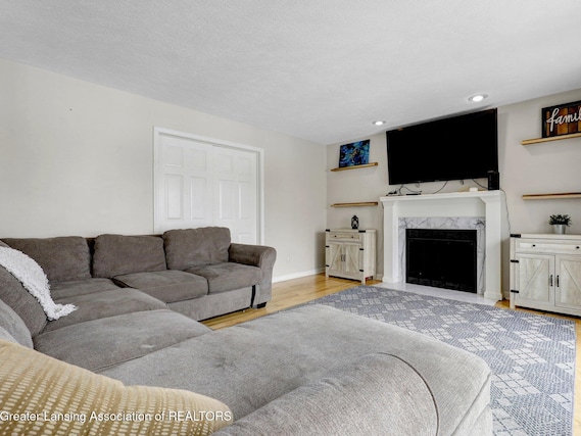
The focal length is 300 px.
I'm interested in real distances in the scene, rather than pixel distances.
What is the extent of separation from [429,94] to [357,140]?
1937 millimetres

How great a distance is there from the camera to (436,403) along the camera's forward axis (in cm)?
72

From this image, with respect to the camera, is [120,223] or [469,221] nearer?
[120,223]

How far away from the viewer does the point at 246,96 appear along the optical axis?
342 centimetres

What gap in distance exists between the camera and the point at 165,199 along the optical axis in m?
3.69

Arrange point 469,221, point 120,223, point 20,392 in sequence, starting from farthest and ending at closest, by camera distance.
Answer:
point 469,221 > point 120,223 > point 20,392

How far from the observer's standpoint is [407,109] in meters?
3.84

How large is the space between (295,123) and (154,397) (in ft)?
14.0

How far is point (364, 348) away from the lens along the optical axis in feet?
3.76

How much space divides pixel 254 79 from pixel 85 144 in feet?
6.11

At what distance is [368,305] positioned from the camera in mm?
3425

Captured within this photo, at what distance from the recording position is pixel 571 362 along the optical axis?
204cm

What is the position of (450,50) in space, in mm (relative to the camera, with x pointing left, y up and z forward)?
(-1330, 1390, 2457)

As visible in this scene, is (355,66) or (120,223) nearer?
(355,66)

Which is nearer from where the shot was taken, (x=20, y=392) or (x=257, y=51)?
(x=20, y=392)

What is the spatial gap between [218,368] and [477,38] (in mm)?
2842

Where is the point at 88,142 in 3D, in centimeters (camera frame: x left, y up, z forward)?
(208, 78, 310)

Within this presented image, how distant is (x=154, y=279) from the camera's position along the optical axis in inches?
105

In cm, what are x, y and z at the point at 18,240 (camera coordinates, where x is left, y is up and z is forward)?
(224, -19, 248)

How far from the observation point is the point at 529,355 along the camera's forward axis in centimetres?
215

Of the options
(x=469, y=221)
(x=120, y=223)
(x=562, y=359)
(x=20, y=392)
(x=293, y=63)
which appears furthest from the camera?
(x=469, y=221)

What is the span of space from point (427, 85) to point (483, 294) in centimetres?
272

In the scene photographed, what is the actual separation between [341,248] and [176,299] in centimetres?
297
